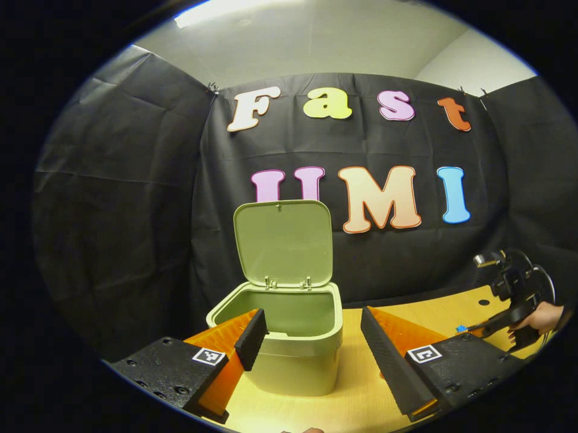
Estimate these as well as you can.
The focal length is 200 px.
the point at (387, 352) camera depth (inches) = 2.5
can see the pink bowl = N
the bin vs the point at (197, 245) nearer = bin
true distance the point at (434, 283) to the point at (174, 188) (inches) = 48.6
